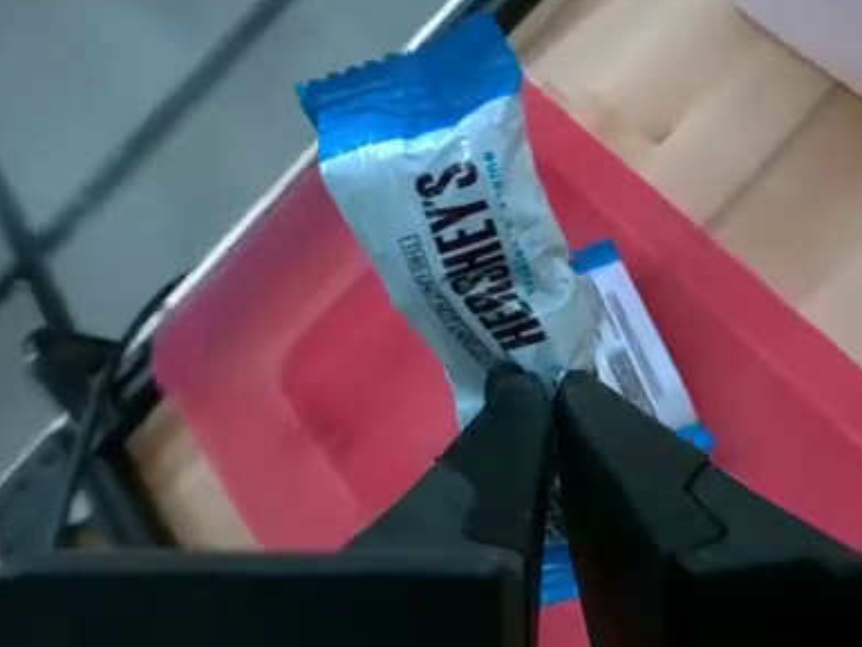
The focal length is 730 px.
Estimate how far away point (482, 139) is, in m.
0.089
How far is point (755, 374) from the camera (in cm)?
27.5
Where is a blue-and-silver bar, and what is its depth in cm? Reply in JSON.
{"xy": [462, 229], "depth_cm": 9.5}
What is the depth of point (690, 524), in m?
0.062
